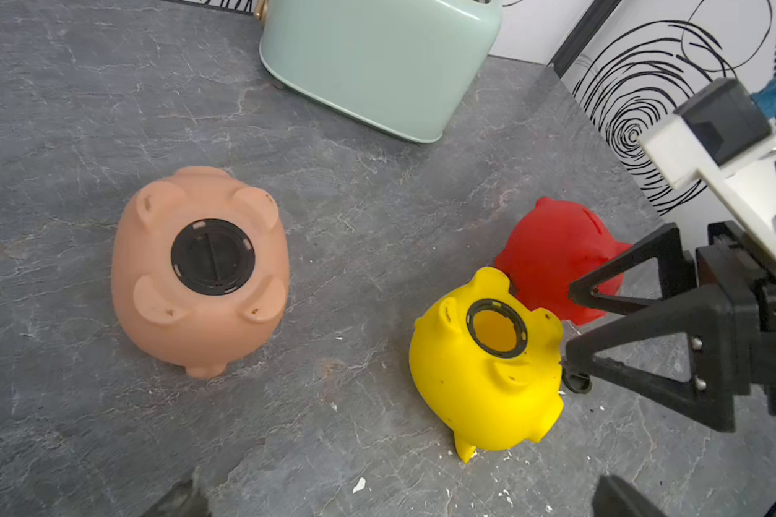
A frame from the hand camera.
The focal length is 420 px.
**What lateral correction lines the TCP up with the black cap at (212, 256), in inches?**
Left by 4.2 in

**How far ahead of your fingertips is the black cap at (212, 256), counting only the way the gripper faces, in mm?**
150 mm

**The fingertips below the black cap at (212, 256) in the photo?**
Yes

